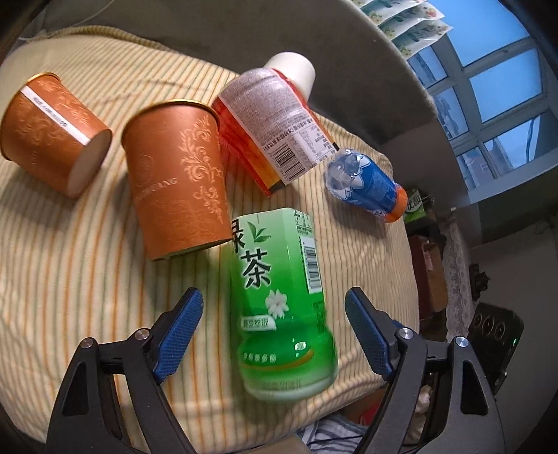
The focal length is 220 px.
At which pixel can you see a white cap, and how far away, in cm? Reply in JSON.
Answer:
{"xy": [296, 71], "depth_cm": 19.7}

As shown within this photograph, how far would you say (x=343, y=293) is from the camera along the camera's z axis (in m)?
0.223

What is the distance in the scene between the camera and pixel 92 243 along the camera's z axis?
0.105 meters

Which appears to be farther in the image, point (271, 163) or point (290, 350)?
point (271, 163)

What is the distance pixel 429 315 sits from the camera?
1.865 feet

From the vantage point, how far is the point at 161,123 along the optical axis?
9.4cm

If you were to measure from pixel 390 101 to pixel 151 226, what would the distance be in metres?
0.468

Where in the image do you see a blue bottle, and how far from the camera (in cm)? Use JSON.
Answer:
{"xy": [366, 184], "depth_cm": 22.5}

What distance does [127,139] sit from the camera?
0.098 m

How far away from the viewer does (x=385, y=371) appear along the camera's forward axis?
6.0 cm

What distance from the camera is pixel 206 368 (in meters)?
0.124

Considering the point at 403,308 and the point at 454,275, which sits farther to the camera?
the point at 454,275

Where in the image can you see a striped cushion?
[70,279]

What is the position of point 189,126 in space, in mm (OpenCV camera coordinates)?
(-47, -59, 102)

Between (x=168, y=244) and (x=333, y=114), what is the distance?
1.355ft

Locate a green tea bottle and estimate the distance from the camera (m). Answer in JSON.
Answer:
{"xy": [279, 297], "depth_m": 0.113}

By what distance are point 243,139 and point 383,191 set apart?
0.611ft

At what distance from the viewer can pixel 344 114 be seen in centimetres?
38.2

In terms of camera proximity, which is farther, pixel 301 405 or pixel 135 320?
pixel 301 405

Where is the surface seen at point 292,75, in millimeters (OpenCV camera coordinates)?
(19, -171, 189)

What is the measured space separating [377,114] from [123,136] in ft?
1.509
